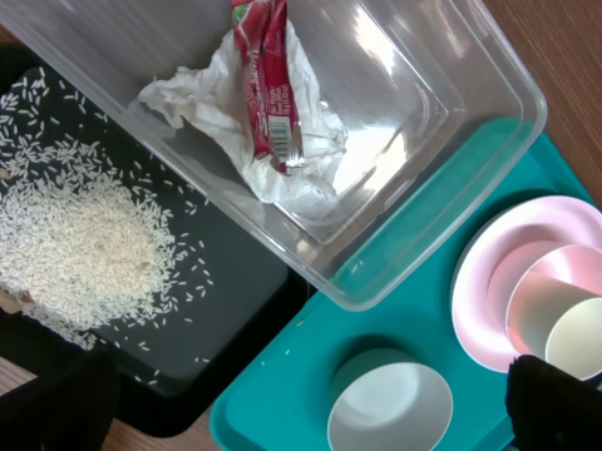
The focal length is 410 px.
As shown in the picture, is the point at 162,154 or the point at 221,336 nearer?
the point at 162,154

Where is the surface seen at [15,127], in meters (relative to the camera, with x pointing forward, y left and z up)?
(0.292, 0.201, 0.069)

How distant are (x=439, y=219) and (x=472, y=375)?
24.0cm

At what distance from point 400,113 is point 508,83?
0.306 feet

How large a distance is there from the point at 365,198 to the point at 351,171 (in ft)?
0.090

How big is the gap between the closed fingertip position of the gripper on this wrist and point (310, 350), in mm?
300

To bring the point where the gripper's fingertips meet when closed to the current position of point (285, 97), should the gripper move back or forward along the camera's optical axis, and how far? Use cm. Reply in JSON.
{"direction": "forward", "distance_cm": 18.6}

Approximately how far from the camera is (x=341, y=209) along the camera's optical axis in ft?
1.140

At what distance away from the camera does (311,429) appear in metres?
0.409

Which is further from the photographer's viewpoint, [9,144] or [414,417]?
[414,417]

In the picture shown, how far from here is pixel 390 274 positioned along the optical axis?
0.271 meters

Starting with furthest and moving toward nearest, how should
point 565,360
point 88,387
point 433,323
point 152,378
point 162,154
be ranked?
point 433,323 → point 152,378 → point 565,360 → point 162,154 → point 88,387

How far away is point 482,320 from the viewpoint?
393 mm

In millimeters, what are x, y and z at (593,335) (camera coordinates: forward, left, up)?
(320, -239, -89)

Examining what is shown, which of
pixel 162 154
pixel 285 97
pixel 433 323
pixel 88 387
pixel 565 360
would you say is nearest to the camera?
pixel 88 387

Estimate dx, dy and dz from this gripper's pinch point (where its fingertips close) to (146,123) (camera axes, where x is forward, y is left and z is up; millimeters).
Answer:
(167, 101, 99)

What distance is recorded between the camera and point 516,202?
37.9 cm

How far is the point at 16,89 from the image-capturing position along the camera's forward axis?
0.286 meters

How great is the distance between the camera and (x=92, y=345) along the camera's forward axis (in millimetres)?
346

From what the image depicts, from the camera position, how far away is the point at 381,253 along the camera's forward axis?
34.0 centimetres

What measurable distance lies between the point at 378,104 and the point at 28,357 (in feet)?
1.147

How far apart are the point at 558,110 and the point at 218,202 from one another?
32.4 cm

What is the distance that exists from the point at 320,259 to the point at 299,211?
4.9cm

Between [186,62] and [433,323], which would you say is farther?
[433,323]

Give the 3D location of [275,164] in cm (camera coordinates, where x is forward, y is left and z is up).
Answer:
(27.2, 1.7, 4.0)

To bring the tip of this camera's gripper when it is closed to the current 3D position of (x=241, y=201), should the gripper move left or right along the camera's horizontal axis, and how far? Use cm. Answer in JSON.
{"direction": "left", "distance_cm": 4.6}

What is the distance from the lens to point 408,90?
33.1 centimetres
